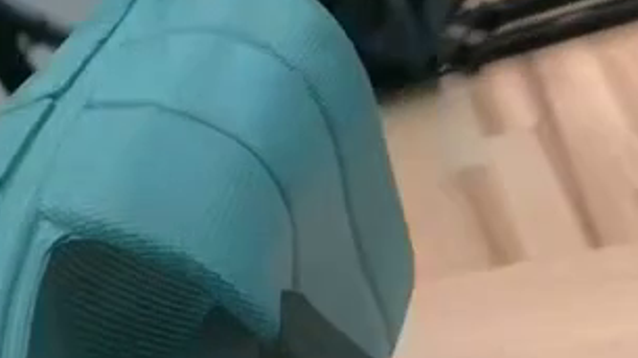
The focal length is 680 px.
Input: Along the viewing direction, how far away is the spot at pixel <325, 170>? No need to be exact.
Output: Somewhere near 5 inches.
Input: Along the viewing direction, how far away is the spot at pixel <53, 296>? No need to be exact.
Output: Somewhere near 4 inches.
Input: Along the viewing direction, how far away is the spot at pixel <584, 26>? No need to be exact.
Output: Somewhere near 28 inches.
